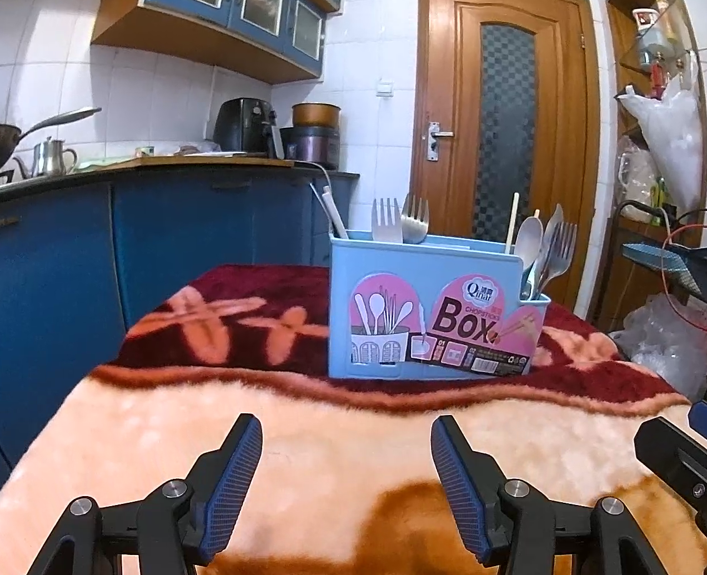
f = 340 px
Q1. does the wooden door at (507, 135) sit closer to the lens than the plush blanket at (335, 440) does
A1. No.

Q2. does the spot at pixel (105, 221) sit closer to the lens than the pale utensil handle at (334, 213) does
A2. No.

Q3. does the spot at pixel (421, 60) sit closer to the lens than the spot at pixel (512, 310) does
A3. No.

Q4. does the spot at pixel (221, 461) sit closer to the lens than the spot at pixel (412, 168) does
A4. Yes.

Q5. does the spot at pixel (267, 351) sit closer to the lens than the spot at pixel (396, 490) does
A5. No.

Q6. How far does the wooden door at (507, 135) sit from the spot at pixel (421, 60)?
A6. 20.2 inches.

